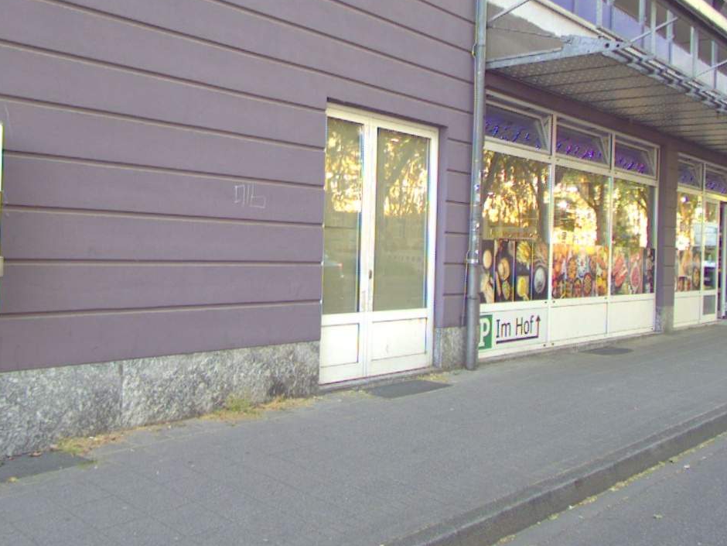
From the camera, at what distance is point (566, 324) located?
424 inches

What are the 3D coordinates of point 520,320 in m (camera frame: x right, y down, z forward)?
(1.84, 0.54, 9.74)

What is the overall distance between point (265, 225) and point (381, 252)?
1.78 metres

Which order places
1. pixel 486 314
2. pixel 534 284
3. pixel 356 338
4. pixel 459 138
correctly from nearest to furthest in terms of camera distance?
pixel 356 338, pixel 459 138, pixel 486 314, pixel 534 284

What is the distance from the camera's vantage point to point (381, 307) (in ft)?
24.5

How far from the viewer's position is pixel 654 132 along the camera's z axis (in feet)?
42.0

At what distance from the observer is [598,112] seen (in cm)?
1104

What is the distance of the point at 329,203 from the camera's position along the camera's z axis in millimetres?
6901

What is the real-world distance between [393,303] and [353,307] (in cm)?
64

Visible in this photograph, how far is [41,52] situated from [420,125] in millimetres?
4298

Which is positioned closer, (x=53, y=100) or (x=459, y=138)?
(x=53, y=100)

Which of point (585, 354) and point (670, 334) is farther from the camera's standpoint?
point (670, 334)

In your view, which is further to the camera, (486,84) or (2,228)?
(486,84)

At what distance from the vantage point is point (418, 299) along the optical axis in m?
8.04

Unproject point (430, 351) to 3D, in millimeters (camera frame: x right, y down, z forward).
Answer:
(653, 768, 8148)

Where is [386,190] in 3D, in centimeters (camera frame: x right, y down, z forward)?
(20, -77, 753)

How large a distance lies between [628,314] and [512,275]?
3.72m

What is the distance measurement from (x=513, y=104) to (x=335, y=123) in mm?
3563

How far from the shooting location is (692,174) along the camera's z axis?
17045 millimetres

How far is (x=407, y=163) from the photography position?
307 inches

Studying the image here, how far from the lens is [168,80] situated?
516 cm

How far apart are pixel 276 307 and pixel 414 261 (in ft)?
7.28

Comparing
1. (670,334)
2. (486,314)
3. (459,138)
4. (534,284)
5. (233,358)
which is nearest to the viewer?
(233,358)
